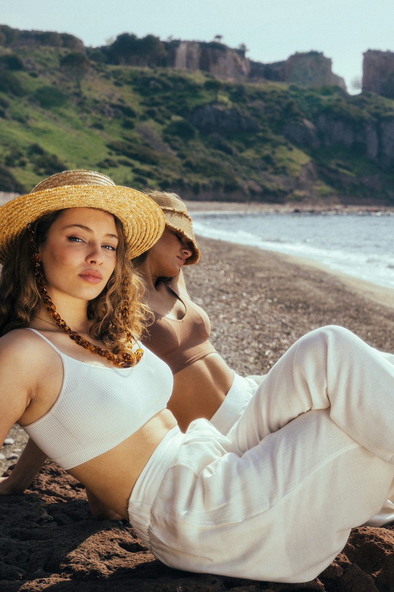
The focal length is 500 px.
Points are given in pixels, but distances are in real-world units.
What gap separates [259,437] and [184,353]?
38.9 inches

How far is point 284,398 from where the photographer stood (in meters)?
1.91

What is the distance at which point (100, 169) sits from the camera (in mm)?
56094

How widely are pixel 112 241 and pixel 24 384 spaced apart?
80 centimetres

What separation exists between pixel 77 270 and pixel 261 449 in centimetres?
102

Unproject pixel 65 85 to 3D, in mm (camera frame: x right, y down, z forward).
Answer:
(-20978, -33521, 79625)

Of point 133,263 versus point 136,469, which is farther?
point 133,263

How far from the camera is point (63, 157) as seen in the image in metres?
56.7

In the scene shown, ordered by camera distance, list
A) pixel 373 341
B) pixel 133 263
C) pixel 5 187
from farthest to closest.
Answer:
pixel 5 187 → pixel 373 341 → pixel 133 263

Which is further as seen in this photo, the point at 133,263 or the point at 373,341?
the point at 373,341

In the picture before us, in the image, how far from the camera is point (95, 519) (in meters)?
2.46

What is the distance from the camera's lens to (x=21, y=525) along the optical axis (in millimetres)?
2359

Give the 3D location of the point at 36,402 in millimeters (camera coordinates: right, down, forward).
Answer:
(-576, 381, 1790)

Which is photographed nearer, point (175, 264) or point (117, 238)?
point (117, 238)

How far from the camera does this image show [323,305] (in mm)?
9648

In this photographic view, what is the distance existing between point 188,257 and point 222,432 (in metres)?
1.28

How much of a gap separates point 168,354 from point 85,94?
85.1m

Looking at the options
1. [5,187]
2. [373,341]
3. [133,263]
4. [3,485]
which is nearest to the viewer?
[3,485]

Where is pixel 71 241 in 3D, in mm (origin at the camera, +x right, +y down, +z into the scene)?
(-521, -226, 2072)

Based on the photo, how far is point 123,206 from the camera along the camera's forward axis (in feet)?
7.50

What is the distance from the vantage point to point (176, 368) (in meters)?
2.90

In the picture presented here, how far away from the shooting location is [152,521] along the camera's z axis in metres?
1.88

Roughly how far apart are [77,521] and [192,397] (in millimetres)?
892
